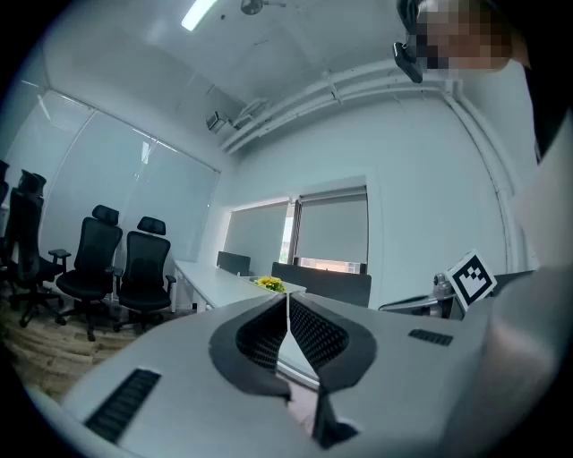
Checking: how far is the flowers at [269, 284] from my camera right now?
A. 73 cm
B. 109 cm
C. 49 cm
-> A.
Identify the one closer to the camera: the spot at pixel [379, 166] or the spot at pixel [357, 291].
A. the spot at pixel [357, 291]
B. the spot at pixel [379, 166]
-> A.
Work out how far the spot at pixel [329, 176] is from the camera's viewpoint.
A. 178 cm
B. 115 cm
-> B.
What's the camera's distance to the spot at pixel [279, 275]?
A. 110 cm
B. 62 cm
-> A.
Relative to the spot at pixel [392, 172], how far back does the spot at pixel [354, 194] sit?
A. 31 cm
B. 58 cm
-> A.
How far would I have to move to get from the spot at pixel [379, 166] to the flowers at [269, 284] in a straight line?
A. 118 cm
B. 68 cm
-> A.
How much distance lies between the spot at pixel [337, 284] and the spot at pixel [329, 176], point to point?
A. 91 cm
B. 63 cm
-> A.
How far from the camera would you say the spot at pixel [337, 284] is?
A. 40 cm
B. 80 cm
C. 162 cm
-> B.
